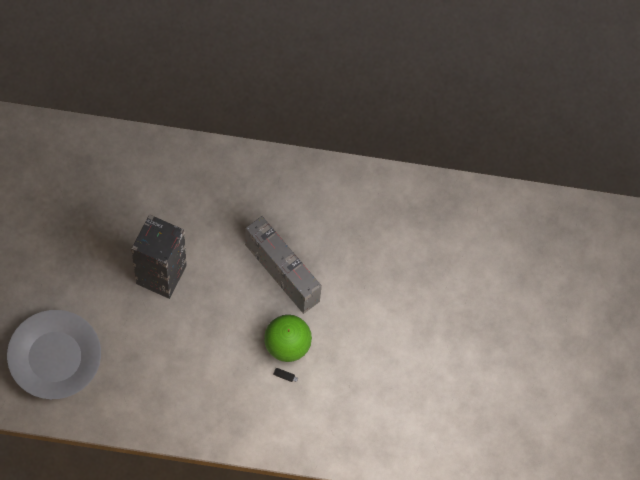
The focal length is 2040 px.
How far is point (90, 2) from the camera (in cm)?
448.4
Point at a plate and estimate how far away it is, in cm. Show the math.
Location: (54, 354)
Opposite edges: (7, 354), (100, 354)
Size in pixels = 100 - 7 = 93 px
Actual size ≈ 16.1 cm
Distance from the camera = focal length × actual size / size in pixels = 2040 × 16.1 / 93 = 353.2 cm
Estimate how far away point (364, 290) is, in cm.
362.2
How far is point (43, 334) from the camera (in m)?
3.566
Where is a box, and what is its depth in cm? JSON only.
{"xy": [159, 256], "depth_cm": 343.4}
